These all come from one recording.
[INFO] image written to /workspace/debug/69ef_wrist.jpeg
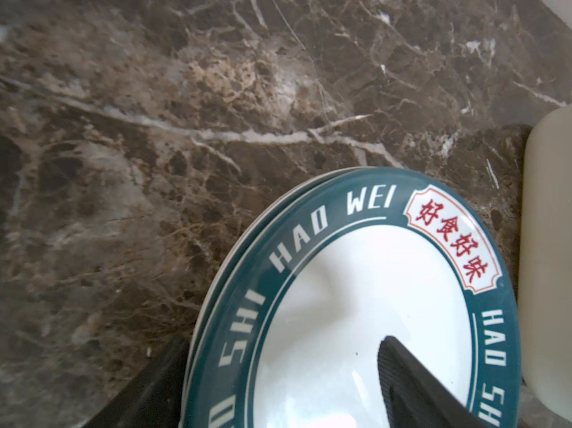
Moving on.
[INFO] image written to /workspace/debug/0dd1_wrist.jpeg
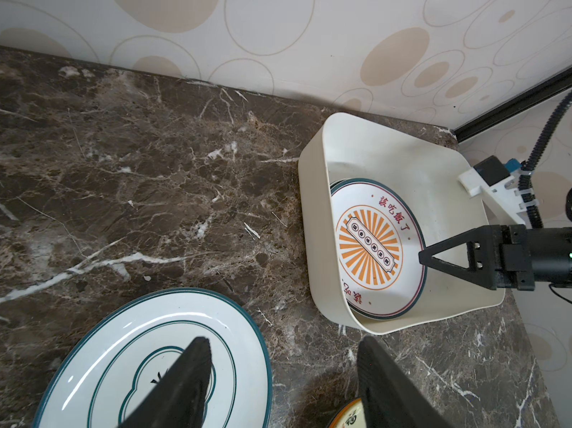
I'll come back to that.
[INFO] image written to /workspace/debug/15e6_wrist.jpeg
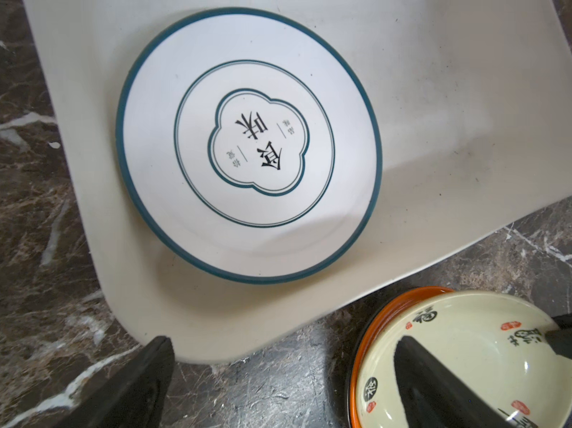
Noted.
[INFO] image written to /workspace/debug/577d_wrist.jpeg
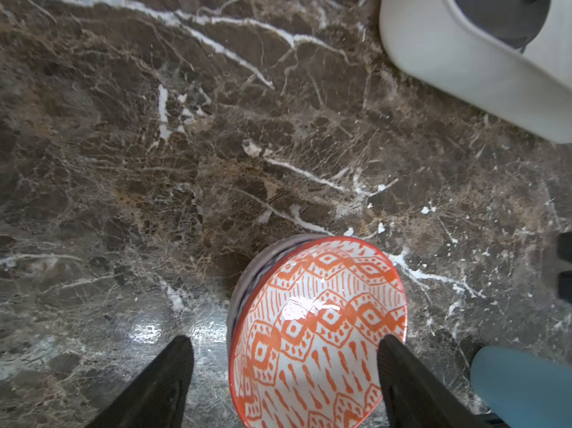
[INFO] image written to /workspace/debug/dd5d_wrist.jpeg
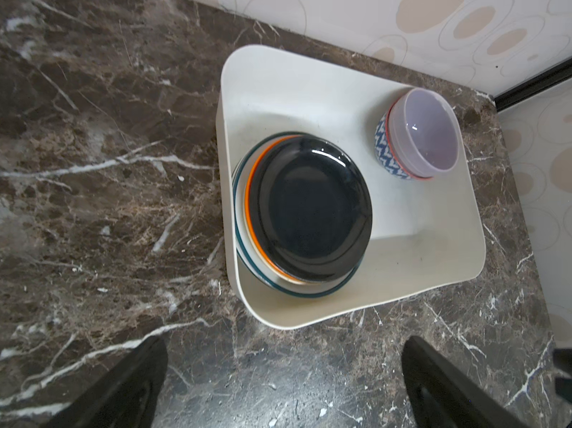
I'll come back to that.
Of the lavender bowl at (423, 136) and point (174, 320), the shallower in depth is point (174, 320).
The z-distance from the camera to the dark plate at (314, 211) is 27.2 centimetres.
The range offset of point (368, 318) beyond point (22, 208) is 13.2 centimetres.
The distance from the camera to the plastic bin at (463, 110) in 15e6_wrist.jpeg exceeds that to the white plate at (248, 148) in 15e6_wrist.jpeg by 9.6 centimetres.
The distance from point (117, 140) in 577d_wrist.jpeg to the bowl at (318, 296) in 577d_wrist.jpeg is 17.8 centimetres.
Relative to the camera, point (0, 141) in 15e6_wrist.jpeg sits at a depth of 15.5 centimetres.
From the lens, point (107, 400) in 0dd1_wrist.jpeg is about 19.3 centimetres away.
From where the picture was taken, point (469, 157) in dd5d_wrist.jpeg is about 51.7 centimetres away.
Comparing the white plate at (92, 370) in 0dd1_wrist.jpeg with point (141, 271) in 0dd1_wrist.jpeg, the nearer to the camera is the white plate at (92, 370) in 0dd1_wrist.jpeg.
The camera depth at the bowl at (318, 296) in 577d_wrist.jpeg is 16.5 centimetres.
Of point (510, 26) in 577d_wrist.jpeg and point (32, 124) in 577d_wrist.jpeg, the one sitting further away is point (510, 26) in 577d_wrist.jpeg.
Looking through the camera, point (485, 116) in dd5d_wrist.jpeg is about 57.9 centimetres away.
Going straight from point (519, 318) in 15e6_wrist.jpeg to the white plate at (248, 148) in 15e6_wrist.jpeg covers 21.9 centimetres.
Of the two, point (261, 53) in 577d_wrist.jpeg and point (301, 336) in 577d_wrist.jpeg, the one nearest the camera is point (301, 336) in 577d_wrist.jpeg.
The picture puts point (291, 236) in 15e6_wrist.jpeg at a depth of 16.9 centimetres.
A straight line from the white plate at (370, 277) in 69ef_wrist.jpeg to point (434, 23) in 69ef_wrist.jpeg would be 19.1 centimetres long.
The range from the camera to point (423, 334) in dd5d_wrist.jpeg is 37.1 centimetres.
